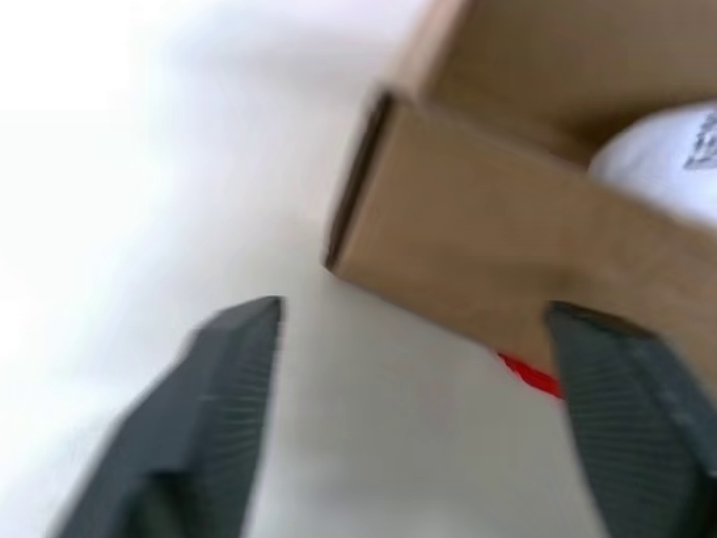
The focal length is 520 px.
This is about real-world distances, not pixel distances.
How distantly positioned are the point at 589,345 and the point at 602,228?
19 millimetres

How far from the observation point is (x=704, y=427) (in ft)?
0.190

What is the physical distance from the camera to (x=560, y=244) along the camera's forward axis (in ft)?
0.289

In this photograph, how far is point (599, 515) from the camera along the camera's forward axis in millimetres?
74

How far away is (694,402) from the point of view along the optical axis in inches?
2.40

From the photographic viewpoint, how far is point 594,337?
0.079 meters

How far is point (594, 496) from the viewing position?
7.6 centimetres

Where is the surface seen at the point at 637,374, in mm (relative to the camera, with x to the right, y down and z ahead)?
(37, 14, 66)

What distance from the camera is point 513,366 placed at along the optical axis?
0.128 meters

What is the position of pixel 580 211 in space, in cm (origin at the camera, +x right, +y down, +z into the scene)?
(3.6, -0.9, 8.2)

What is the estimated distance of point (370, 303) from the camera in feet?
0.433

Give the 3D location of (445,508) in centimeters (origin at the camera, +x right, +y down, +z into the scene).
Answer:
(1.8, 5.0, 10.6)

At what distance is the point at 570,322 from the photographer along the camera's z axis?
0.086 meters
